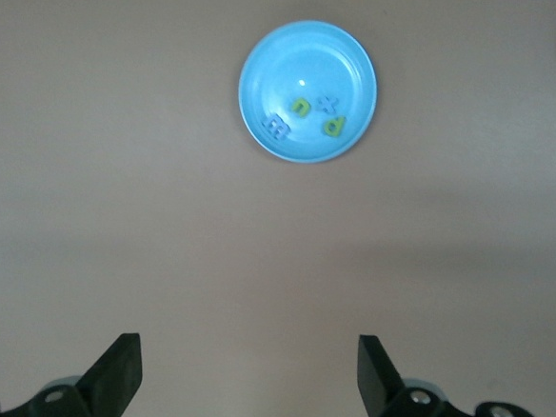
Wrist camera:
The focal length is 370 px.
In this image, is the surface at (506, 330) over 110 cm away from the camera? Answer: no
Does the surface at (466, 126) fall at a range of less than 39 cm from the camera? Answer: no
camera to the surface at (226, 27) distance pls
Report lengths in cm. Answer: 56.4 cm
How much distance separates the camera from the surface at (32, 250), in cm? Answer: 64.4 cm
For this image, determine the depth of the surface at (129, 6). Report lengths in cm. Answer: 57.4 cm
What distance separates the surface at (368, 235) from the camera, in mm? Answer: 583 mm
